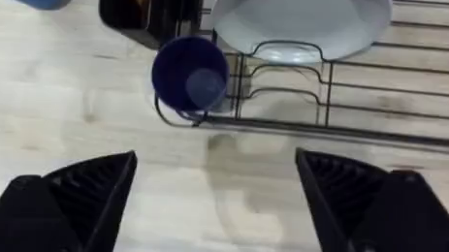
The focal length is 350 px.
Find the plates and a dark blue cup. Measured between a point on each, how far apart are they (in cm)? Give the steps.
Plates: pixel (302, 6), depth ≈ 36.6 cm
Dark blue cup: pixel (190, 76), depth ≈ 43.9 cm
Gap in the image plane ≈ 13.4 cm
Depth gap = 43.9 − 36.6 = 7.3 cm
Total distance = √(gap in the image plane² + depth gap²) = √(13.4² + 7.3²) = 15.3 cm
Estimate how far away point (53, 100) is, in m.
0.482
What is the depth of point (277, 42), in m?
0.404
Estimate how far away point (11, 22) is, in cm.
48.9
